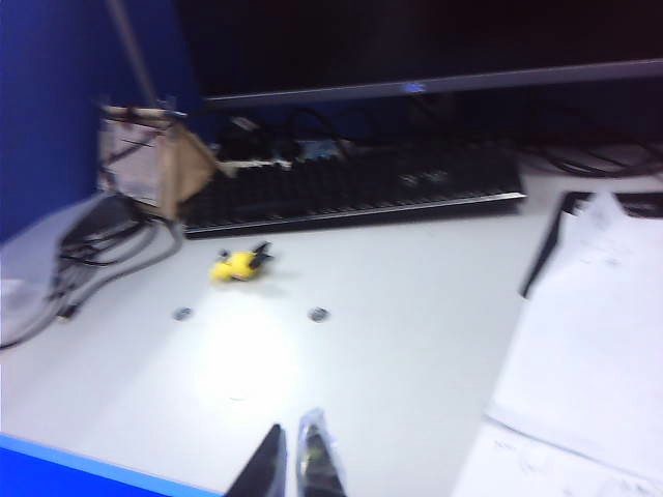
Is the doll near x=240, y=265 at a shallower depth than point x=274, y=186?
yes
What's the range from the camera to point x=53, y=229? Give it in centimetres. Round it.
61 centimetres
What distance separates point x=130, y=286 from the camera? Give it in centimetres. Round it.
57 centimetres
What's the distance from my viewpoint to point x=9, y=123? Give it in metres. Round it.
0.64 metres
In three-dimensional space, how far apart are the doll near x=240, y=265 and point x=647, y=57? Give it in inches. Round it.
19 inches
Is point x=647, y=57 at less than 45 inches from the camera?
yes
